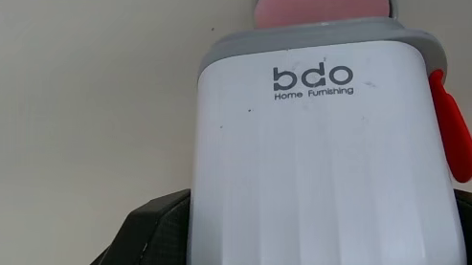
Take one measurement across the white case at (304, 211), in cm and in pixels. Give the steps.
Actual span ≈ 5.6 cm
Opposite edges: (191, 222), (454, 197)
Span in pixels = sqrt((454 - 191)^2 + (222 - 197)^2) = 264 px
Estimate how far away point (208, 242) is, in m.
0.076
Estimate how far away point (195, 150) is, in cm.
9.2
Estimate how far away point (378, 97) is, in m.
0.088
